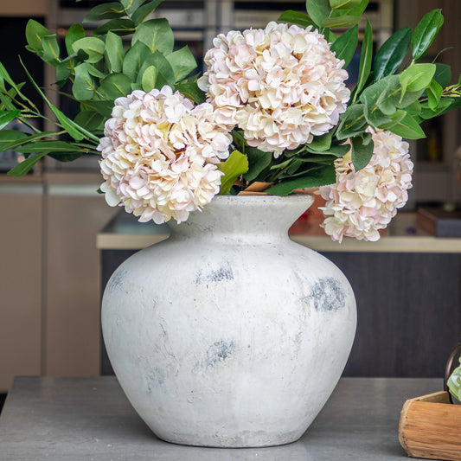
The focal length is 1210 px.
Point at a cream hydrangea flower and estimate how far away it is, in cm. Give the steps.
Pixel: (276, 86)
Edge pixels: (207, 65), (345, 105)
Apparent size = √((345 − 207)² + (105 − 65)²) = 144 px
Real size ≈ 17.3 cm
Distance from the camera = focal length × real size ÷ apparent size = 1210 × 17.3 ÷ 144 = 145.4 cm
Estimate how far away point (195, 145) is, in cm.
144.1
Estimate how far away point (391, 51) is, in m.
1.53
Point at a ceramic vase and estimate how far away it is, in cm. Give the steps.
Pixel: (230, 326)
Edge pixels: (156, 433), (311, 198)
Apparent size = √((311 − 156)² + (433 − 198)²) = 282 px
Real size ≈ 35.5 cm
Distance from the camera = focal length × real size ÷ apparent size = 1210 × 35.5 ÷ 282 = 152.3 cm
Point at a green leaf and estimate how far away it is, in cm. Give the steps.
Pixel: (365, 58)
Edge pixels: (357, 93), (368, 22)
Apparent size = √((368 − 357)² + (93 − 22)²) = 72 px
Real size ≈ 9.0 cm
Distance from the camera = focal length × real size ÷ apparent size = 1210 × 9.0 ÷ 72 = 151.2 cm
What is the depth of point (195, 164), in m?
1.44
